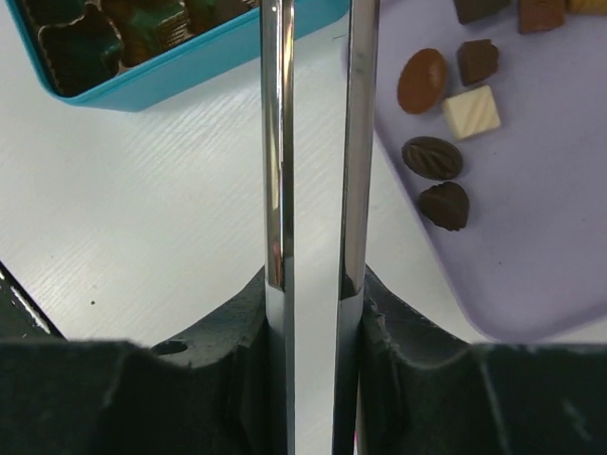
Q: If the small bite-sized chocolates seen at x=470, y=112 were nudged toward the picture's centre line, which way would it travel, left or right?
A: Left
Q: To slide the flat lilac plastic tray seen at x=598, y=193 toward the centre of the photo, which side of it should I push, right or left?
A: Right
